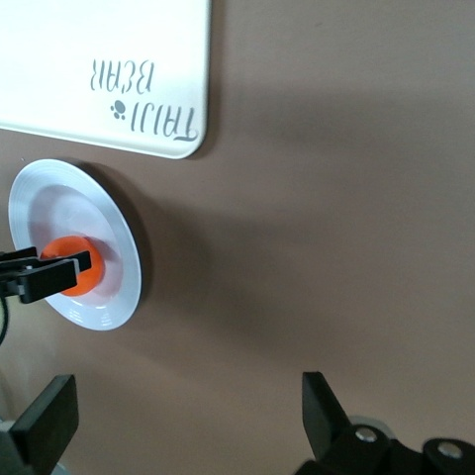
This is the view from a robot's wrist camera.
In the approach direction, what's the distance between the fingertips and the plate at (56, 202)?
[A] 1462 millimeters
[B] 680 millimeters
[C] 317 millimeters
C
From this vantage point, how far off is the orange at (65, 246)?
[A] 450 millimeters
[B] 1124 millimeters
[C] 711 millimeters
A
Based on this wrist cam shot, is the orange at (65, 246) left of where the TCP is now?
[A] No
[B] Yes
B
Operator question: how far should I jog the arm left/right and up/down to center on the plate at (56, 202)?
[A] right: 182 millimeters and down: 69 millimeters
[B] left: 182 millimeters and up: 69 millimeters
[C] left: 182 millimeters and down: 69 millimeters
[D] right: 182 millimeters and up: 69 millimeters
B
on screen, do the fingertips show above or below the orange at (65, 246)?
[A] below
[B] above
A
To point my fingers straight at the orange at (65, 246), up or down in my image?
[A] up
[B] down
A
